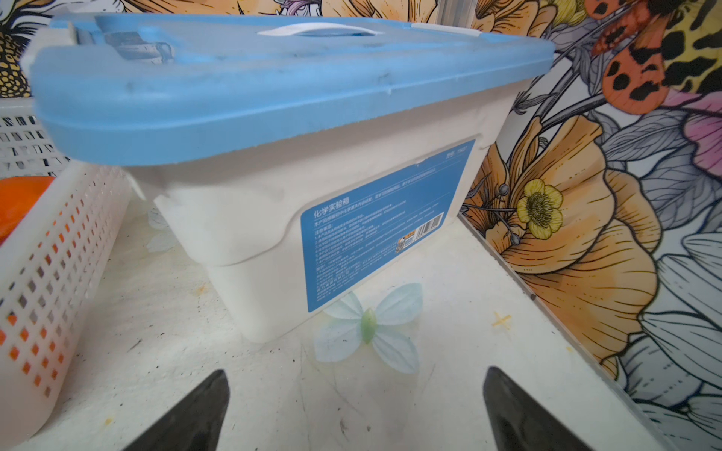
To line up with the white basket seen at 56,249, the gripper must shift left.
To be level with the lid seen at 166,88, the gripper must still advance 1.6 cm.
To center on the lid seen at 166,88, the arm must translate left.
In the tool frame, the lid seen at 166,88's up/down displacement from the approach line is 9.0 cm up.
Depth-wise, along the approach, the white basket seen at 56,249 lies in front of the fingers by 8.4 cm.
